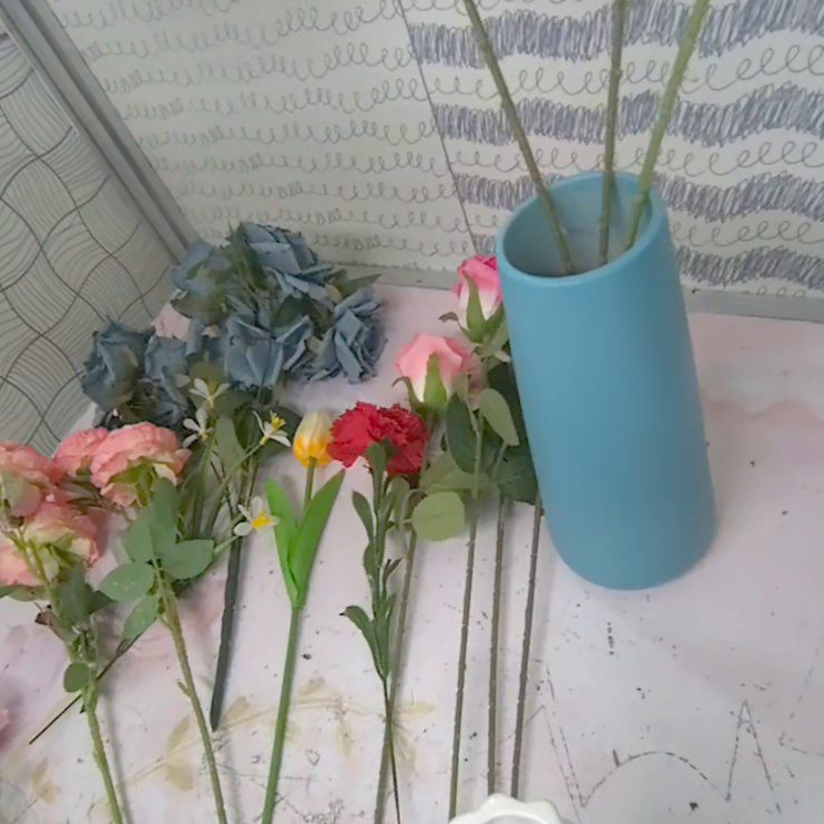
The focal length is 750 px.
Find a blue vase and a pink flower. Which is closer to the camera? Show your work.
Blue vase: pixel (607, 372), depth ≈ 32.2 cm
Pink flower: pixel (141, 455), depth ≈ 59.1 cm
Comparison: 32.2 < 59.1
Closer: blue vase
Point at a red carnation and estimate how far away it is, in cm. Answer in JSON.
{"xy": [369, 427], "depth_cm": 51.1}
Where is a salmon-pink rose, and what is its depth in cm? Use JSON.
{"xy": [74, 459], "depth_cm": 61.3}
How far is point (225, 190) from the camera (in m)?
0.776
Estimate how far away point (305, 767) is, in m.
0.465
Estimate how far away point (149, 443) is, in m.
0.597
